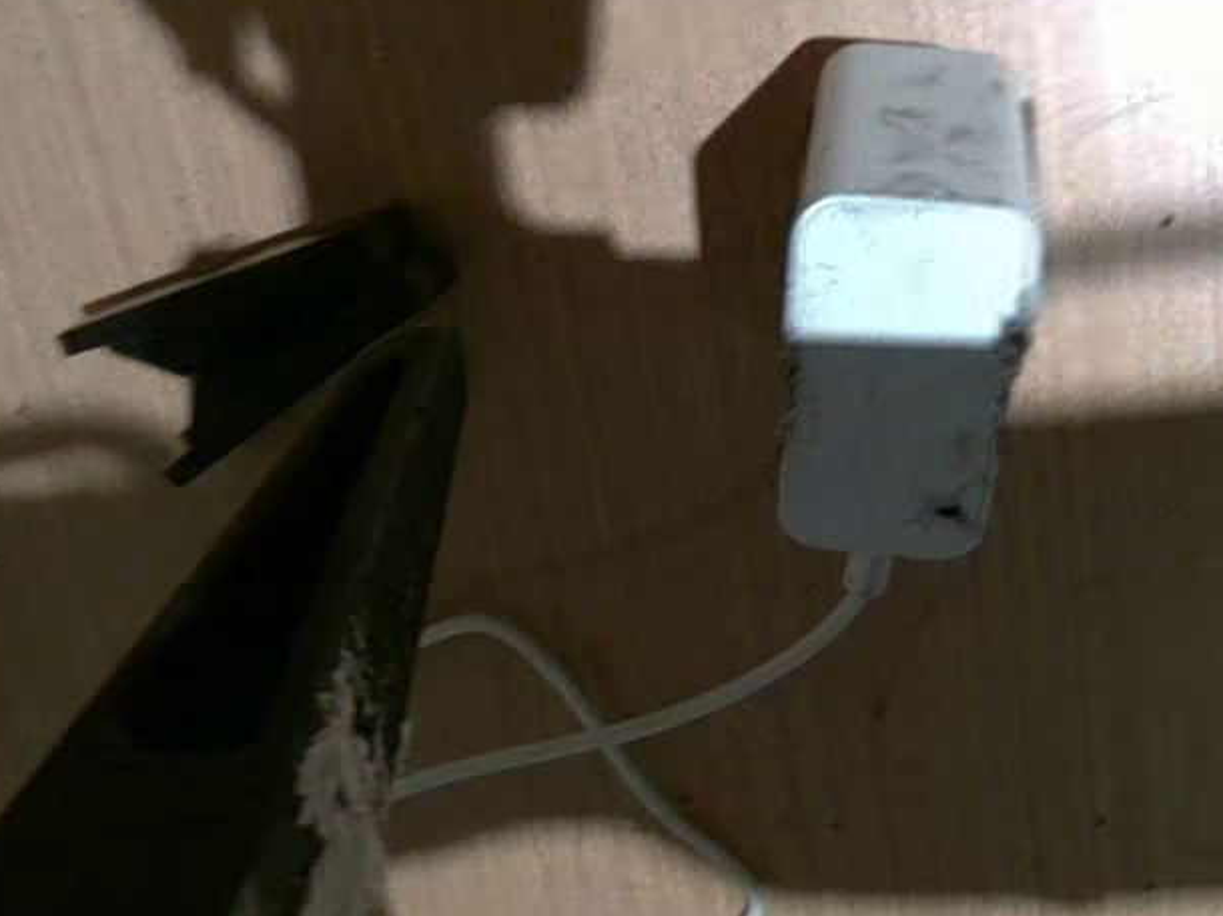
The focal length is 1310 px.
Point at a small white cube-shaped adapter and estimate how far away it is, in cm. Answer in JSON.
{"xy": [915, 249], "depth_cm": 15.6}
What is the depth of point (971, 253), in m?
0.16
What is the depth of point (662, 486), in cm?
24.1
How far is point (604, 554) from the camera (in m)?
0.25
